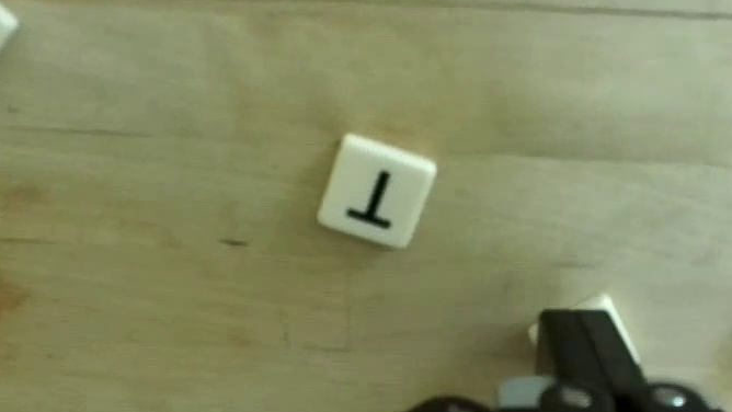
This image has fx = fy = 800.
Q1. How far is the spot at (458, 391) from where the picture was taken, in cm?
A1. 17.7cm

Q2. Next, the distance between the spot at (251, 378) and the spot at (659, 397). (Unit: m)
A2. 0.091m

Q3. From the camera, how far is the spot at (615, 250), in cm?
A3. 16.2cm

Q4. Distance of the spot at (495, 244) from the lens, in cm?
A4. 16.3cm

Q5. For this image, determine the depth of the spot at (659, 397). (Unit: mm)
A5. 122mm

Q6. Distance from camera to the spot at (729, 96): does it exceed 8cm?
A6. yep

